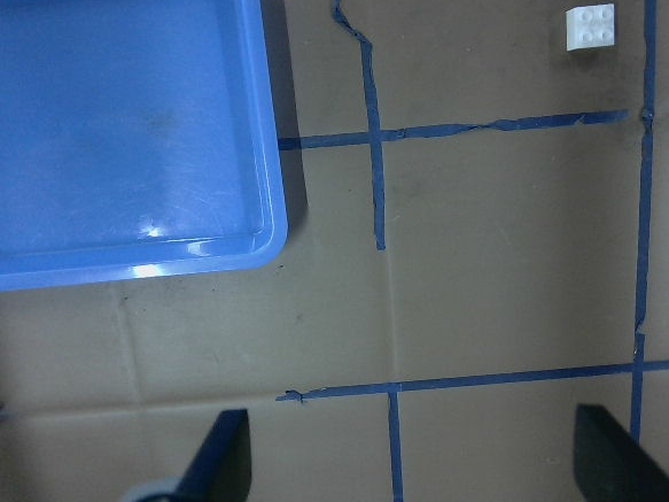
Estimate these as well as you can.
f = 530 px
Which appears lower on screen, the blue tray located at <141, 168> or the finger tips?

the finger tips

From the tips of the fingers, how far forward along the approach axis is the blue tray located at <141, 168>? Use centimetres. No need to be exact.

32

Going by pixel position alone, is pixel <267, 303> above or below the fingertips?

above

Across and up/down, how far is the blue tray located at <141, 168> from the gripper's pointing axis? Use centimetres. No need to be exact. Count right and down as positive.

[-21, -7]

